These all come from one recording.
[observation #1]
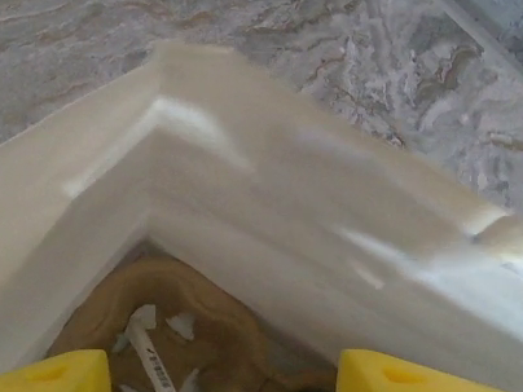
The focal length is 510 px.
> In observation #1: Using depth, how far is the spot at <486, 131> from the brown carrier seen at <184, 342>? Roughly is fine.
35 cm
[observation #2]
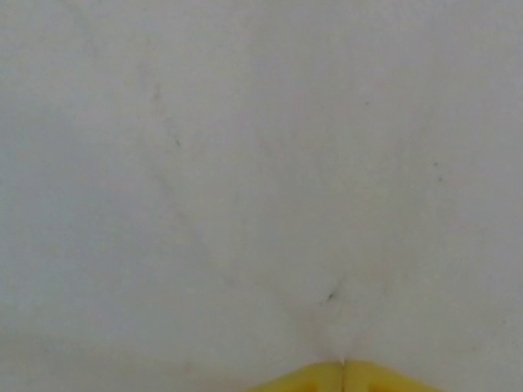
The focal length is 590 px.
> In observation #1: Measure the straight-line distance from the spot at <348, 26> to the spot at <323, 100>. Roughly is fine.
8 cm
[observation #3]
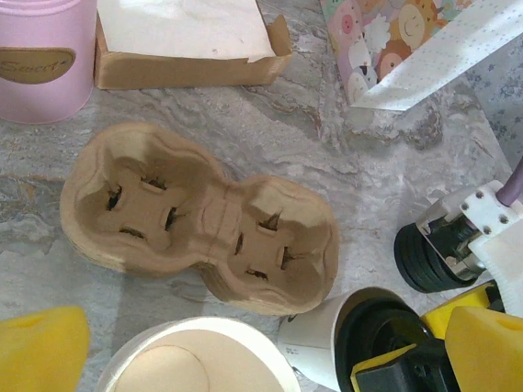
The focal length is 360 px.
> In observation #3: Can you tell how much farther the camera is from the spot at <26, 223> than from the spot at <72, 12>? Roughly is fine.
6 cm
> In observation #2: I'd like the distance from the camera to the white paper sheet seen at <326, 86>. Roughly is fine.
12 cm
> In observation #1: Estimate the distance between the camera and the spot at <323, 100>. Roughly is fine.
40 cm
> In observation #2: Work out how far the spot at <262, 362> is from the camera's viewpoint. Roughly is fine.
12 cm
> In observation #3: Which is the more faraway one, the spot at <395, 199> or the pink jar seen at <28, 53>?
the spot at <395, 199>
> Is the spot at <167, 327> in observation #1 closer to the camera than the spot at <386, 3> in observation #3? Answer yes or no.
yes
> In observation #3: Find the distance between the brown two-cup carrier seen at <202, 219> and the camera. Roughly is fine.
27 cm
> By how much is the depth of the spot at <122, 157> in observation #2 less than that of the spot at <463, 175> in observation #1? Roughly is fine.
29 cm
